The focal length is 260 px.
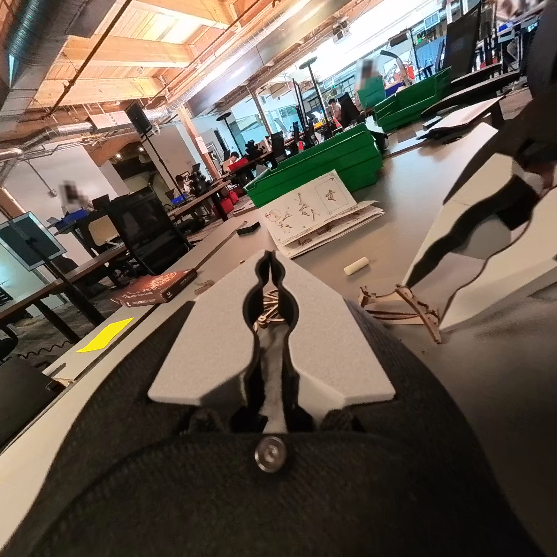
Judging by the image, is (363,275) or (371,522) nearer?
(371,522)

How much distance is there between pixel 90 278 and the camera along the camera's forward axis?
209.7cm

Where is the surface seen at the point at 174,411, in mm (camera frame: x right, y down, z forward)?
(-25, 32, 61)

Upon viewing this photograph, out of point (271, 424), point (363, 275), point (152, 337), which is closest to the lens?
point (152, 337)

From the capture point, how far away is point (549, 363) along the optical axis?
0.137 metres

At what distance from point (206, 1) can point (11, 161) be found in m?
4.296

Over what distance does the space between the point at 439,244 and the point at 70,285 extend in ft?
7.326

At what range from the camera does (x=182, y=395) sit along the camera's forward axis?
0.210ft

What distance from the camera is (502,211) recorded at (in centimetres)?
17.3

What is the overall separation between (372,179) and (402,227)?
243 mm

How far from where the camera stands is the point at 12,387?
38.6 cm

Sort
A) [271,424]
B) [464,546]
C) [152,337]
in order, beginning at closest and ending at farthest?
1. [464,546]
2. [152,337]
3. [271,424]

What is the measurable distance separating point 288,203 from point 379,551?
481 millimetres

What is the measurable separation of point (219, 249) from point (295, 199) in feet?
0.802

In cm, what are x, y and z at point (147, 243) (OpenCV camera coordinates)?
(-107.6, -29.1, 208.3)

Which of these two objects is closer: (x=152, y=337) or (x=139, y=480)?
(x=139, y=480)

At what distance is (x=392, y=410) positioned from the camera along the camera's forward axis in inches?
2.45

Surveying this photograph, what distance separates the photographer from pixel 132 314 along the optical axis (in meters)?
0.508

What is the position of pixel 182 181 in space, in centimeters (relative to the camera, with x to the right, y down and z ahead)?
(-159.0, -160.6, 422.3)

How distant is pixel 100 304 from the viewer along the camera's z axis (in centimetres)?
376.2

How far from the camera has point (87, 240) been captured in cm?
230.9

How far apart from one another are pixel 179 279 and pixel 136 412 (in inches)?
18.48

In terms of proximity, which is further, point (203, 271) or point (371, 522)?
point (203, 271)
